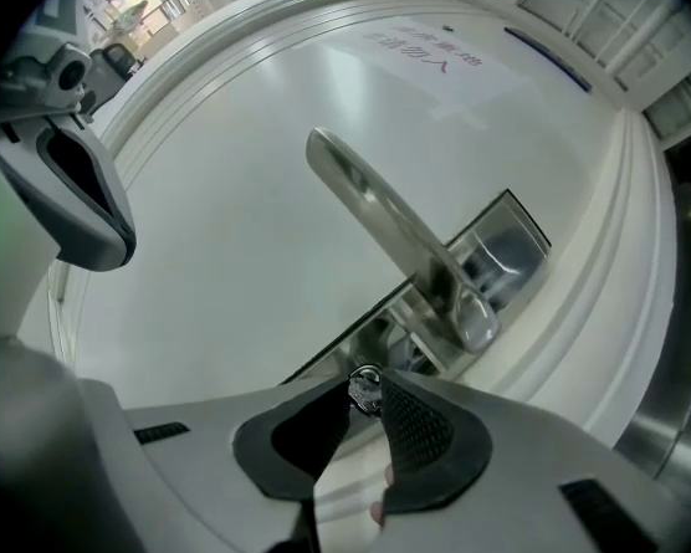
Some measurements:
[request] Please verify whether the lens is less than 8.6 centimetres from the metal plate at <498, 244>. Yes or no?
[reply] no
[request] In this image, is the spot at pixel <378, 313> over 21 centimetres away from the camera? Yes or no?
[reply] no
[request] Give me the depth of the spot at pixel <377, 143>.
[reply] about 14.8 centimetres
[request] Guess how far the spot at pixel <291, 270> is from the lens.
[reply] about 14.6 centimetres
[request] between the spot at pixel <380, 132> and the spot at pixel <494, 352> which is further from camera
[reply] the spot at pixel <380, 132>
